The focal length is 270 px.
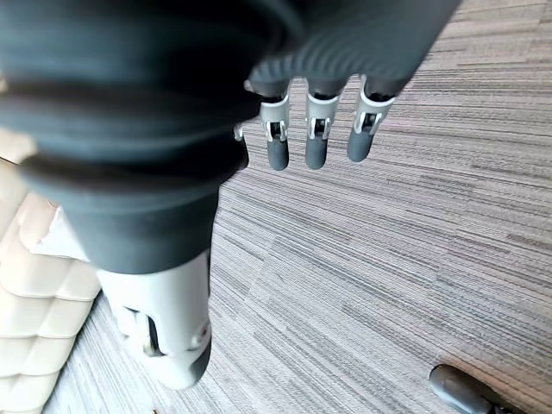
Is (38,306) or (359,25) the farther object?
(38,306)

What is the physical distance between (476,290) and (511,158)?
0.265m

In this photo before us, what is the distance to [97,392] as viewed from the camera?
109.1cm

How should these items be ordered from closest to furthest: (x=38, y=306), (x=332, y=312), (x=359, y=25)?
(x=359, y=25) < (x=332, y=312) < (x=38, y=306)

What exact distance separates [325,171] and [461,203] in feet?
1.096

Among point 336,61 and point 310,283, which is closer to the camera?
point 336,61

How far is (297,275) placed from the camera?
2.412 ft

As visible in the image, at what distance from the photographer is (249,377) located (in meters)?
0.736

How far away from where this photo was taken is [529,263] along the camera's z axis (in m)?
0.468

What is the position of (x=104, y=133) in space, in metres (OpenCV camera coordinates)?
(-0.026, -0.014, 0.046)

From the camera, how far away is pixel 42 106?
44 mm

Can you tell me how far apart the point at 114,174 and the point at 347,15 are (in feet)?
0.210

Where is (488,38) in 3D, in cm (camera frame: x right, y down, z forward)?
(50.6, -40.7, 60.4)

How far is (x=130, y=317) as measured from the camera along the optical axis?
7.5 cm

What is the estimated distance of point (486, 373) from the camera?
0.464 m

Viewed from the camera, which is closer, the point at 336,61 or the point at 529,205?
the point at 336,61

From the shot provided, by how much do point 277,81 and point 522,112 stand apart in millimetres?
686

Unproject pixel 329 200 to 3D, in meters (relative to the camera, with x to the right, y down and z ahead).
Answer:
(0.182, -0.053, 0.741)

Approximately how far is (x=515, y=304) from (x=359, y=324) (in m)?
0.276

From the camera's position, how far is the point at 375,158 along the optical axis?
69.3 cm

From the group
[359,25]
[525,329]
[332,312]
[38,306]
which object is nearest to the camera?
[359,25]

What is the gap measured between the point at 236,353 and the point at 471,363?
0.553 m

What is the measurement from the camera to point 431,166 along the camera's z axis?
0.606 metres
